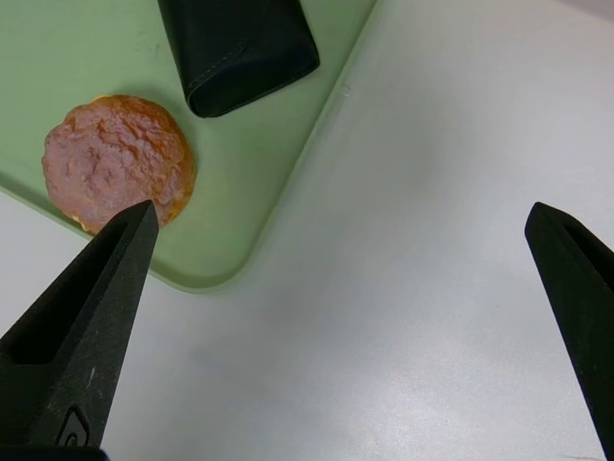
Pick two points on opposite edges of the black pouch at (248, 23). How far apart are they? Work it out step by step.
Real size ~ 7.0 cm
Edge pixels: (170, 46), (302, 9)
Apparent size = sqrt((302 - 170)**2 + (46 - 9)**2) = 137 px
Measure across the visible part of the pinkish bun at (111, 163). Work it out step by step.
Real size ~ 7.2 cm
Edge pixels: (42, 171), (192, 154)
Apparent size = sqrt((192 - 42)**2 + (171 - 154)**2) = 151 px
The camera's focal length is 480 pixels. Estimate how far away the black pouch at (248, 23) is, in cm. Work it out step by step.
Depth = focal length * real size / apparent size = 480 * 7.0 / 137 = 24.5 cm
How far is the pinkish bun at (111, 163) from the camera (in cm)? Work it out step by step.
Depth = focal length * real size / apparent size = 480 * 7.2 / 151 = 22.9 cm
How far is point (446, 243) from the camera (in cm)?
25.6
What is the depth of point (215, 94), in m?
0.25
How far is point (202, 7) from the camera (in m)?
0.23
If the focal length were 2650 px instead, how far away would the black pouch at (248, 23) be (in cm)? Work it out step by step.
Depth = focal length * real size / apparent size = 2650 * 7.0 / 137 = 135.4 cm
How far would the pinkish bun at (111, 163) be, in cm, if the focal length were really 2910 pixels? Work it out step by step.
Depth = focal length * real size / apparent size = 2910 * 7.2 / 151 = 138.8 cm
